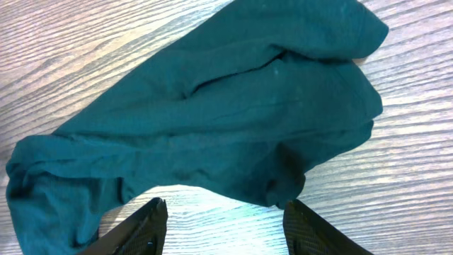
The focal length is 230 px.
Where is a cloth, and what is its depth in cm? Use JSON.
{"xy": [250, 101], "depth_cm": 19.5}
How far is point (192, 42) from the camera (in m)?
0.21
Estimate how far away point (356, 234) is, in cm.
20.3
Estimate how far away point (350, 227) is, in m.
0.20
